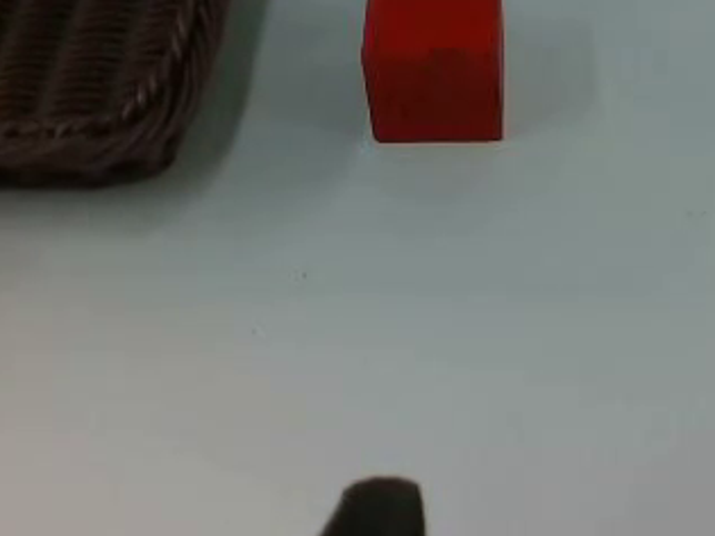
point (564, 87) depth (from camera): 52.7 centimeters
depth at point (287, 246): 49.5 centimeters
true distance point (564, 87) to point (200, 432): 19.3 centimeters
